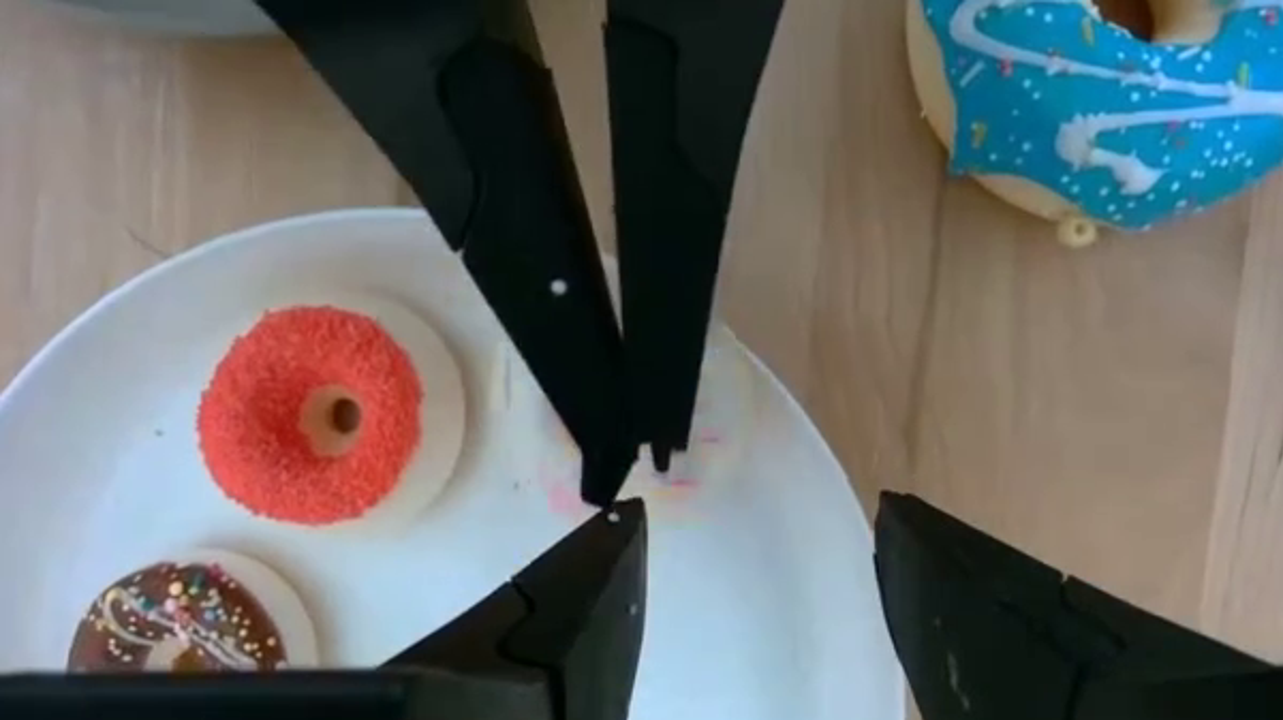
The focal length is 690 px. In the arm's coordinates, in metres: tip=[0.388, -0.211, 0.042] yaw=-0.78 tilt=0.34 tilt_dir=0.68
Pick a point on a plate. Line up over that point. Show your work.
Plate: at (86, 451)
Going straight down, the gripper lands at: (729, 477)
Gap right in the picture: about -0.136 m
Gap up in the picture: about 0.006 m
Picture right, in the arm's axes = (cos(yaw), sin(yaw)) = (cos(-0.78), sin(-0.78)) = (0.711, -0.703)
Picture up, in the arm's axes = (-sin(yaw), cos(yaw)) = (0.703, 0.711)
Move = gap right * picture right + gap up * picture up = -0.136 * (0.711, -0.703) + 0.006 * (0.703, 0.711) = (-0.092, 0.100) m
Goal = tip + move = (0.388, -0.211) + (-0.092, 0.100) = (0.296, -0.111) m
Length of the move = sqrt((-0.092)^2 + 0.100^2) = 0.136 m
Already lined up (within 0.02 m)? 0.136 >= 0.02, so no
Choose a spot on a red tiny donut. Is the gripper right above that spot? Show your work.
Red tiny donut: at (323, 417)
Going straight down, the gripper lands at: (729, 477)
Gap right in the picture: about -0.082 m
Gap up in the picture: about 0.013 m
Picture right, in the arm's axes = (cos(yaw), sin(yaw)) = (cos(-0.78), sin(-0.78)) = (0.711, -0.703)
Picture up, in the arm's axes = (-sin(yaw), cos(yaw)) = (0.703, 0.711)
Move = gap right * picture right + gap up * picture up = -0.082 * (0.711, -0.703) + 0.013 * (0.703, 0.711) = (-0.049, 0.067) m
Goal = tip + move = (0.388, -0.211) + (-0.049, 0.067) = (0.339, -0.144) m
Length of the move = sqrt((-0.049)^2 + 0.067^2) = 0.083 m
Lined up (within 0.02 m)? 0.083 >= 0.02, so no
